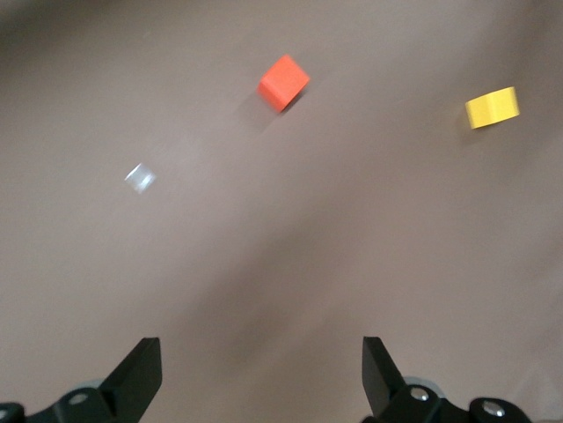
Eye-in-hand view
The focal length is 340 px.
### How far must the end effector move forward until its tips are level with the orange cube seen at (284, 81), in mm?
331 mm.

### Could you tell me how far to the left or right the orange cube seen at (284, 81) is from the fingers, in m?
Right 0.010 m.

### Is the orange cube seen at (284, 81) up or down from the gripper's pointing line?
Up.

